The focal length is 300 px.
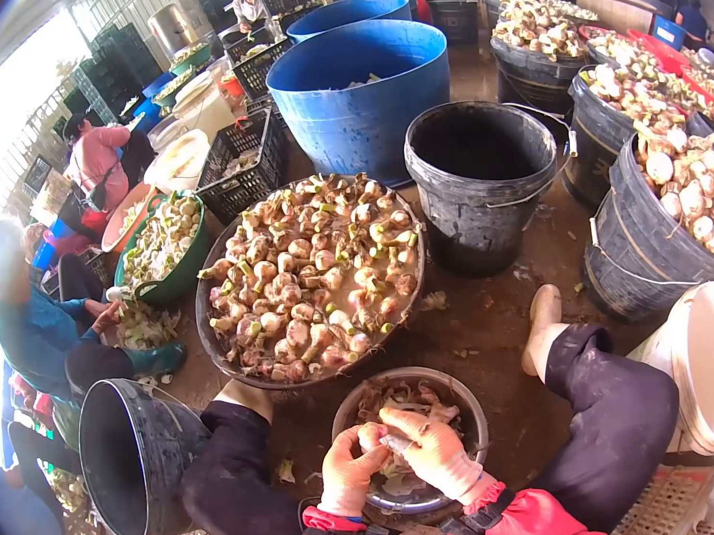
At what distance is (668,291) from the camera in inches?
14.61

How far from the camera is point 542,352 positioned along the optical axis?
51.7 centimetres

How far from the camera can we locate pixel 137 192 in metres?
1.505

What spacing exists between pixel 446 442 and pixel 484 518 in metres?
0.118

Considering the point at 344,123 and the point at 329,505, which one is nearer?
the point at 329,505

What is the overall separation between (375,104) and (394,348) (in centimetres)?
63.7

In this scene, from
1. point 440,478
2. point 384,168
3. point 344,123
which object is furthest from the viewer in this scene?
point 384,168

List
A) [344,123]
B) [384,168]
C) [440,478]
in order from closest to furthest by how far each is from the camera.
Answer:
[440,478]
[344,123]
[384,168]

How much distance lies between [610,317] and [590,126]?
0.531 m

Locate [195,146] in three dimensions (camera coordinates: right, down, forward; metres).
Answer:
(-0.749, -0.551, 1.156)

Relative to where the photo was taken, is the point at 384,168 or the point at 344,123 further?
the point at 384,168

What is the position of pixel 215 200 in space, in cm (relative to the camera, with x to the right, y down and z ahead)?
(-56.4, -26.7, 108.5)

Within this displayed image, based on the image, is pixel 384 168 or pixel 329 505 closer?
pixel 329 505

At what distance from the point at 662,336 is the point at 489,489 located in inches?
16.17

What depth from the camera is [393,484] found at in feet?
1.770

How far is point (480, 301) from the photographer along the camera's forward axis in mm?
745

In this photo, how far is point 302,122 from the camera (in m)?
0.829

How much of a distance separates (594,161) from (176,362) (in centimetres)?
151.3

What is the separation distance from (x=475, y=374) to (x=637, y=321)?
47.9 centimetres

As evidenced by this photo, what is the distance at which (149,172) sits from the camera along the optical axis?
50.68 inches

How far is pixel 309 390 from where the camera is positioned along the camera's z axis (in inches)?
29.04

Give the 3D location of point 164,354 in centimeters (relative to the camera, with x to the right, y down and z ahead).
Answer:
(-67.3, 28.7, 85.3)

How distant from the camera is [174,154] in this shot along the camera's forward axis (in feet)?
4.048
